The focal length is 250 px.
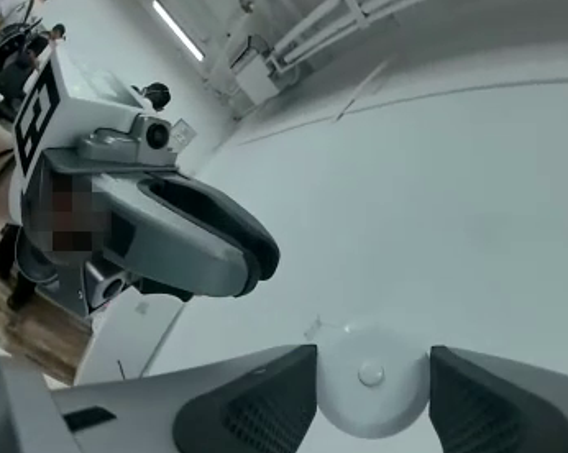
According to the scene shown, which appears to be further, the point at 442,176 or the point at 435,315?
the point at 442,176

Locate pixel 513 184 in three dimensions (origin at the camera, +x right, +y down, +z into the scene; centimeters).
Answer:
(49.3, -9.8, 38.5)

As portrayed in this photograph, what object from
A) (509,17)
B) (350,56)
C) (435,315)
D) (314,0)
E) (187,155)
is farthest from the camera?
(187,155)

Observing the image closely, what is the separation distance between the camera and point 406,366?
0.081 m

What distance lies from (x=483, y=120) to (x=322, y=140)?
0.818 meters

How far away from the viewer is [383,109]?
101.6 cm

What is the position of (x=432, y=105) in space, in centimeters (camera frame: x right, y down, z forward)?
(53.3, -47.6, 76.8)

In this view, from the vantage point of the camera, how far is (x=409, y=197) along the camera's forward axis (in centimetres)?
60.3

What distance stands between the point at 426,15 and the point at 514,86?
1873 millimetres

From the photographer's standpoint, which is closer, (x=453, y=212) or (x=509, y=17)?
(x=453, y=212)

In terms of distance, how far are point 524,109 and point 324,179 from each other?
769 mm

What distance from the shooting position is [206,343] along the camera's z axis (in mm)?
977

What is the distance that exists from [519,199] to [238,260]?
559mm

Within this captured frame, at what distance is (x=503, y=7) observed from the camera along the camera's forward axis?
85.9 centimetres

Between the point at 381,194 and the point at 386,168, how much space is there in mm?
117

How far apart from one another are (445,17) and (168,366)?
2899 millimetres

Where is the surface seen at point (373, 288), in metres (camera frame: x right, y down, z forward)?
(0.199, 0.145, 0.538)

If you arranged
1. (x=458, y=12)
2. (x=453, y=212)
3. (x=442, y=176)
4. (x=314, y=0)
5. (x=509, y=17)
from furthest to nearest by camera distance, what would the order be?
(x=314, y=0) > (x=458, y=12) > (x=509, y=17) > (x=442, y=176) > (x=453, y=212)

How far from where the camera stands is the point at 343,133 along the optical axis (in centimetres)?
113.5

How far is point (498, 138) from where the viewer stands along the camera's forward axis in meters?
0.471

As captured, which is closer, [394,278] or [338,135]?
[394,278]

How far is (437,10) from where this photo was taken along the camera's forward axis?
1464mm

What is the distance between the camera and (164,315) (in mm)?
1344
